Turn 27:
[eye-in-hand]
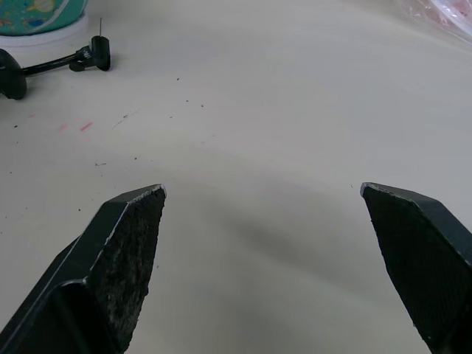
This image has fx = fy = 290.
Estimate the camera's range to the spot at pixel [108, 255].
6.2 centimeters.
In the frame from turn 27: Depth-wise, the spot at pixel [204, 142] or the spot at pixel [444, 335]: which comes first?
The spot at pixel [444, 335].
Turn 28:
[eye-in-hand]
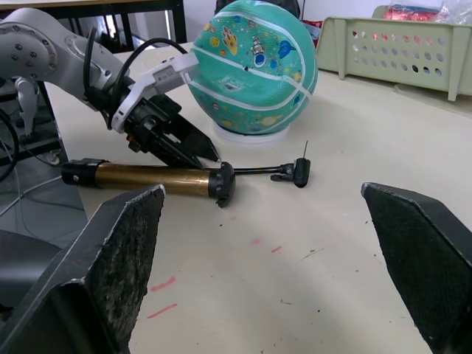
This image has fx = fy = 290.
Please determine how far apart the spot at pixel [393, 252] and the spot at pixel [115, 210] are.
7.9 centimeters.
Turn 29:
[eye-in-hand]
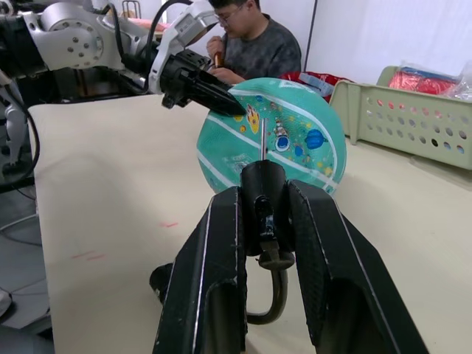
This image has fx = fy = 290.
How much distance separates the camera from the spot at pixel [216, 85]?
32.4 centimeters.
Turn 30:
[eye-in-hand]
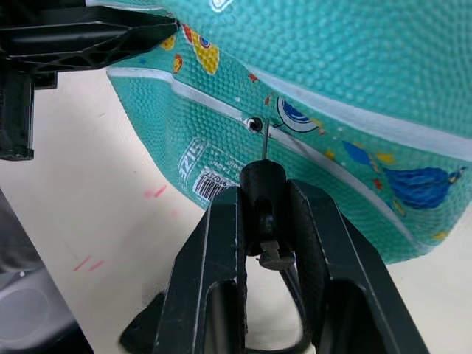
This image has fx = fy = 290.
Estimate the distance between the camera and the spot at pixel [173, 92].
13.5 centimeters.
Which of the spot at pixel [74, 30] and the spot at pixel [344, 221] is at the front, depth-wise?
The spot at pixel [344, 221].
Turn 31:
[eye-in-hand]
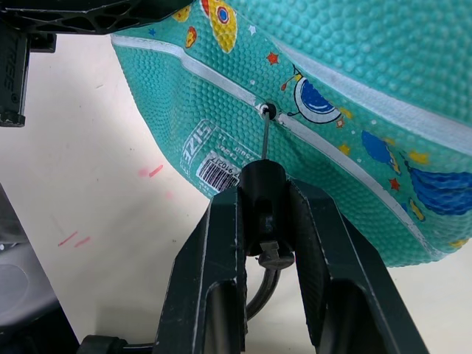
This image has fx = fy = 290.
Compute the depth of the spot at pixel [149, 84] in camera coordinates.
14.6 centimeters.
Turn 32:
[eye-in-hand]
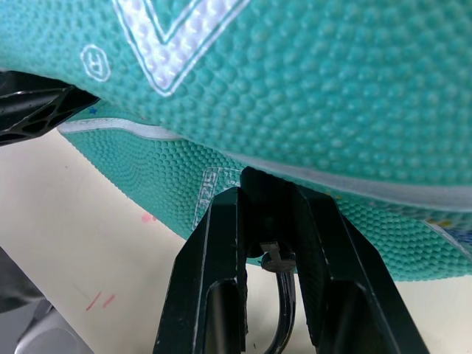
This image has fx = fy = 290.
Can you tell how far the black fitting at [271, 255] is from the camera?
8.9 centimeters.
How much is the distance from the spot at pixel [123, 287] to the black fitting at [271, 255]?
18.5 centimeters.
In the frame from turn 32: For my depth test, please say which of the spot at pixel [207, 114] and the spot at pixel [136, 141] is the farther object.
The spot at pixel [136, 141].
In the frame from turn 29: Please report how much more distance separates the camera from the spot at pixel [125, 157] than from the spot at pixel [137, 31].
13.5 centimeters.
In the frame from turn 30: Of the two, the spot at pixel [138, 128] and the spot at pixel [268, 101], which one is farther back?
The spot at pixel [138, 128].
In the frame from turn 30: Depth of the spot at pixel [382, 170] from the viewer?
9.0 centimeters.
